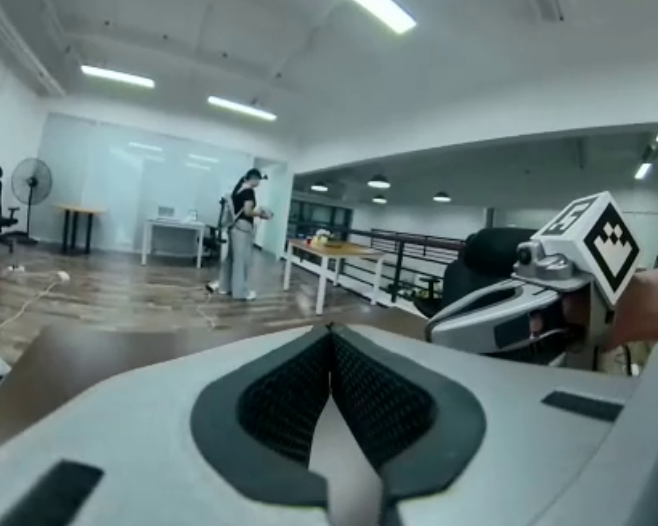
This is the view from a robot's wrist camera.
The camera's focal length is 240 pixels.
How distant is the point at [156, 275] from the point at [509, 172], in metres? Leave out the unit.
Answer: 6.931
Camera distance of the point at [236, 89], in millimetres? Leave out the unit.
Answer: 3737
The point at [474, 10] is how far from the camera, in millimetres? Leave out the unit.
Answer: 1503
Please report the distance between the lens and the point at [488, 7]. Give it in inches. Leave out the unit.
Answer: 55.1
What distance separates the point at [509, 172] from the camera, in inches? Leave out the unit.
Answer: 174.1
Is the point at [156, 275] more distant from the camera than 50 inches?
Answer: yes
